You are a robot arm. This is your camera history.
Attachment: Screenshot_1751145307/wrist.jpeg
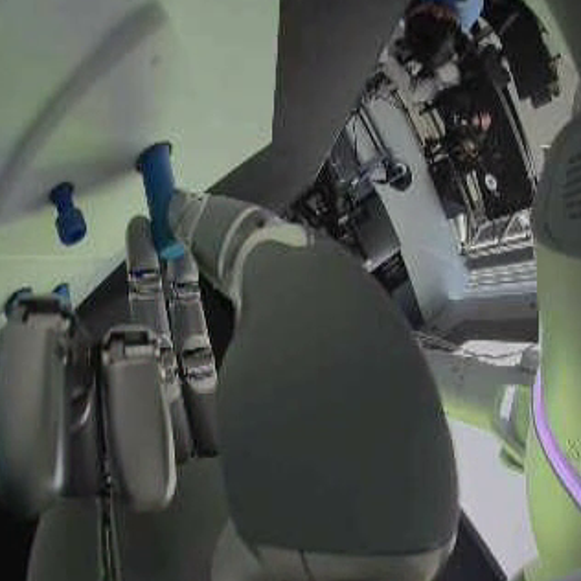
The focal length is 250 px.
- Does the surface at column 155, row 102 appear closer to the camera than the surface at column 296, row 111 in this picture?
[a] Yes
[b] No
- a
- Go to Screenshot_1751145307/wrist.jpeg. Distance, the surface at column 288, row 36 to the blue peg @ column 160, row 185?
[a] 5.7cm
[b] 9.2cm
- b
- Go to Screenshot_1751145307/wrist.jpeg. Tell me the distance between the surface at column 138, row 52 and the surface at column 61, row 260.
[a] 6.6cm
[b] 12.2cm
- b
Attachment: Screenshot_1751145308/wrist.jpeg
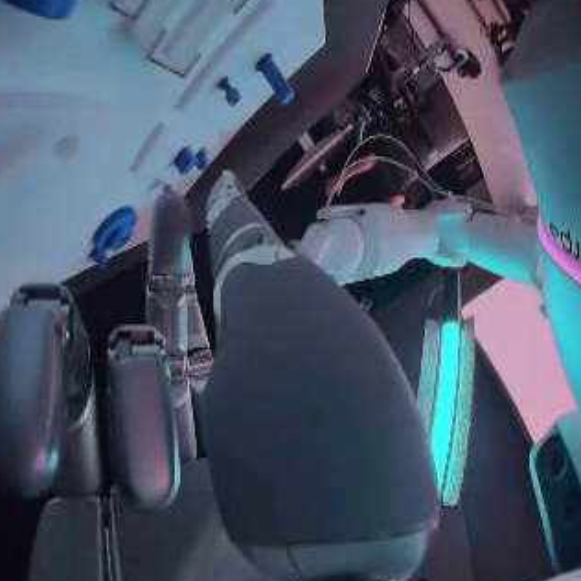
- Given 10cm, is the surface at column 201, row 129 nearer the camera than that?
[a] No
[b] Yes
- a
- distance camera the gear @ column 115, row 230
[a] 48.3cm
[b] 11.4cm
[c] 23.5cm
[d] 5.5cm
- c
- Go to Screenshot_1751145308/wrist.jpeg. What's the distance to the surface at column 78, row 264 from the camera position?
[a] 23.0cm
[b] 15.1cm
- a
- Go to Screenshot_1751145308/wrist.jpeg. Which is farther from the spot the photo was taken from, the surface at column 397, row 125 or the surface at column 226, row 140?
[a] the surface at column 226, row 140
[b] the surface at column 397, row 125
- b
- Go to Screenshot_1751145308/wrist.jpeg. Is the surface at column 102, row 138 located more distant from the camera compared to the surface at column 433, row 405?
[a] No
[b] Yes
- a
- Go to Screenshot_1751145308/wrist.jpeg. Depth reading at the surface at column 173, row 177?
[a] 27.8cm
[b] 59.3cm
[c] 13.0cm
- a
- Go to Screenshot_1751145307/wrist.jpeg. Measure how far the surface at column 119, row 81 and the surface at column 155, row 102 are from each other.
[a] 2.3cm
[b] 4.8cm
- a
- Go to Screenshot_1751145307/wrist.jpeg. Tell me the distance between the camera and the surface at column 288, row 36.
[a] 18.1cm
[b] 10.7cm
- b
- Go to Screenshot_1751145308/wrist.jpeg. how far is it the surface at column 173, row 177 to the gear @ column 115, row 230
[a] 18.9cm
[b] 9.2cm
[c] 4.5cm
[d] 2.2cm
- b
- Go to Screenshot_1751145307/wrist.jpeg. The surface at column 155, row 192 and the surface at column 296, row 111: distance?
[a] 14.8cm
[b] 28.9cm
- a
